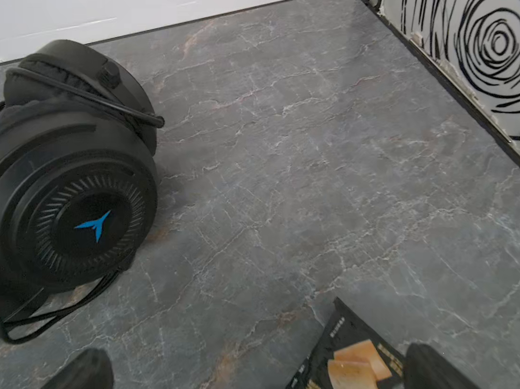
What's the lateral misalignment of the black headphones relative to the jaws? A rough figure will do.
Just about 4 in left.
Up or down in the image to point at the black headphones?
That's a move up.
The black headphones is how far from the camera? A rough figure will do.
I'd say 6 in.
